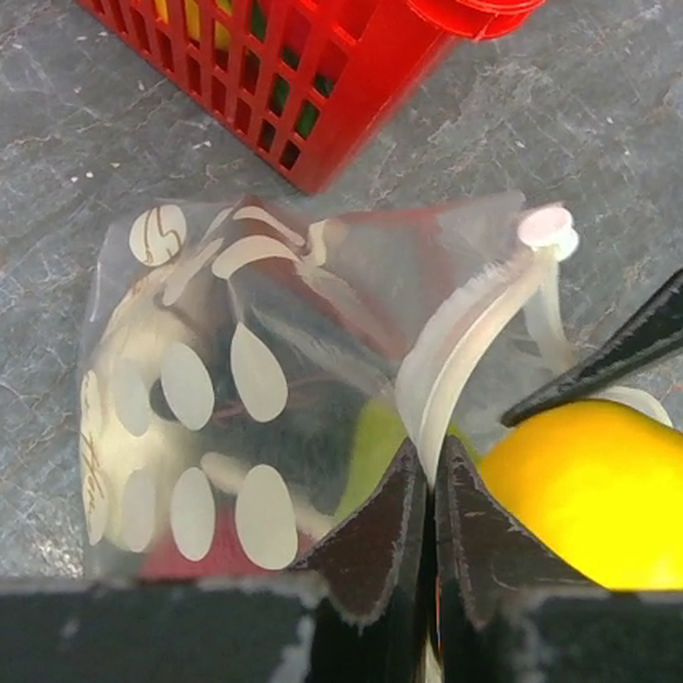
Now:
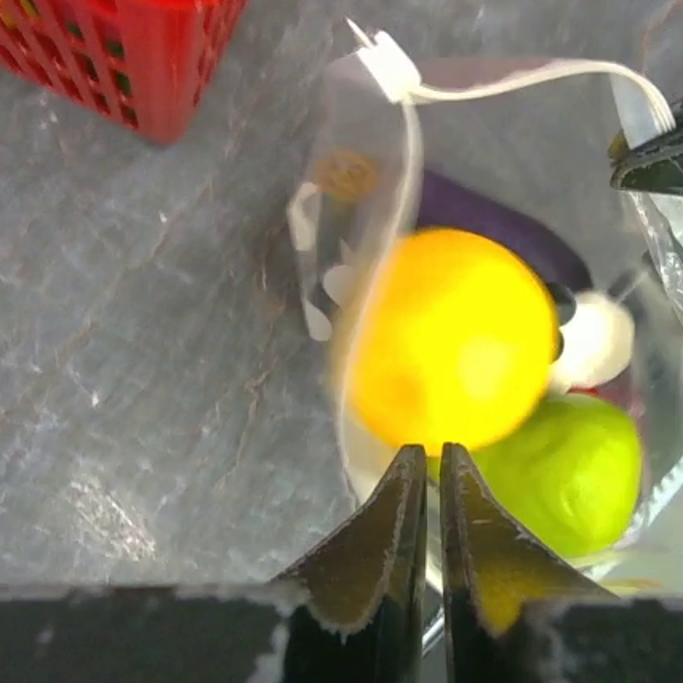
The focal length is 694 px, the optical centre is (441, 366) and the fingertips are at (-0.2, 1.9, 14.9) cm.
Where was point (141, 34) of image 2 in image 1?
[370, 67]
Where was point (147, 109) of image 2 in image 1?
[320, 151]
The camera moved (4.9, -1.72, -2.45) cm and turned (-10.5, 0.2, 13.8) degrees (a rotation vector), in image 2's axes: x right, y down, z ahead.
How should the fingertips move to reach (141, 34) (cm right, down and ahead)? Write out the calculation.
Match in image 1: (370, 67)
Lens distortion: small
Without the rotation = (370, 67) rotated by (10.5, -0.2, -13.8) degrees = (268, -68)
Shift in x = 268 - 141 = 127 px
Pixels from centre = 268 - 441 = -173 px
Depth = (focal length * move right - pixels from centre * move ahead) / shift = (694 * 4.9 - (-173) * (-2.45)) / 127 = (3400.6 - 423.85) / 127 = 2976.75 / 127 = 23.4 cm
Right of the camera ≈ -10.3 cm
Down from the camera ≈ -11.4 cm
Offset = (right, down, depth) - fingertips = (-10.3, -11.4, 23.4) - (-0.2, 1.9, 14.9) = (-10.1, -13.3, 8.5) cm
Between the fingers? no
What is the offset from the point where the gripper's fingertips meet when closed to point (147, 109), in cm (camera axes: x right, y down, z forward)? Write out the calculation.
Match in image 1: (320, 151)
Lens distortion: small
Without the rotation = (320, 151) rotated by (10.5, -0.2, -13.8) degrees = (241, 42)
Shift in x = 241 - 147 = 94 px
Pixels from centre = 241 - 441 = -200 px
Depth = (focal length * move right - pixels from centre * move ahead) / shift = (694 * 4.9 - (-200) * (-2.45)) / 94 = (3400.6 - 490) / 94 = 2910.6 / 94 = 31.0 cm
Right of the camera = (x - centre x) * depth / focal length = (147 - 441) * 31.0 / 694 = -13.1 cm
Down from the camera = (y - centre y) * depth / focal length = (109 - 366) * 31.0 / 694 = -11.5 cm
Offset = (right, down, depth) - fingertips = (-13.1, -11.5, 31.0) - (-0.2, 1.9, 14.9) = (-12.9, -13.4, 16.1) cm
Between the fingers? no
